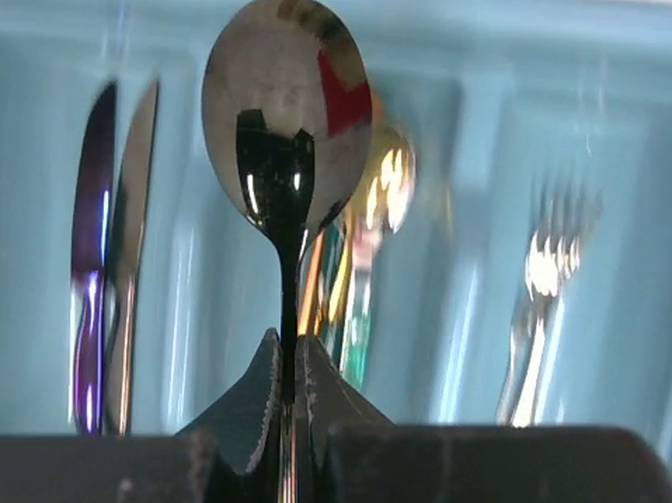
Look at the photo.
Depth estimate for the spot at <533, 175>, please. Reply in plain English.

The distance between the lens and the spot at <533, 175> is 30.2 centimeters.

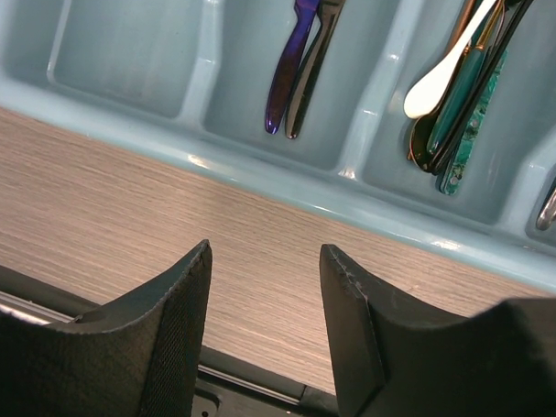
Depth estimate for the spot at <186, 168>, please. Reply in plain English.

The distance between the lens and the spot at <186, 168> is 22.5 centimeters.

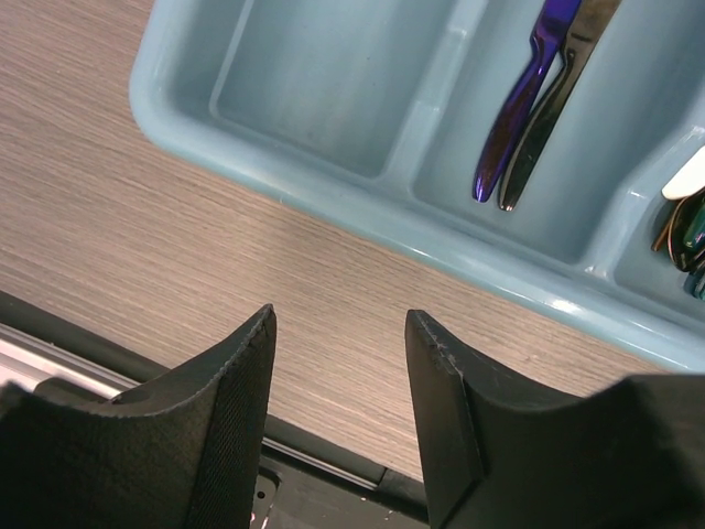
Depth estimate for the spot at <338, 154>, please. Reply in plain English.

The distance between the lens and the spot at <338, 154> is 28.2 centimeters.

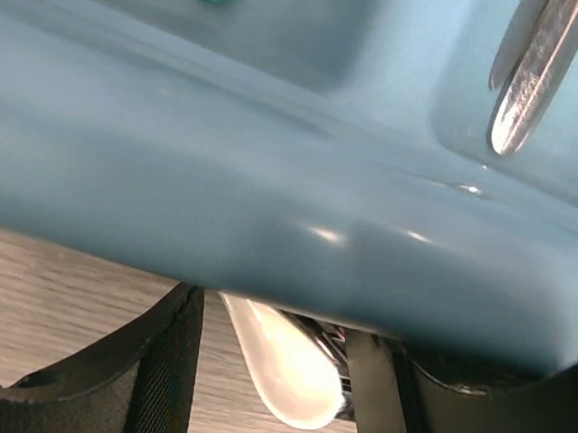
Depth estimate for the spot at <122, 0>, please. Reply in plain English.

The distance between the lens and the spot at <122, 0> is 12.2 centimeters.

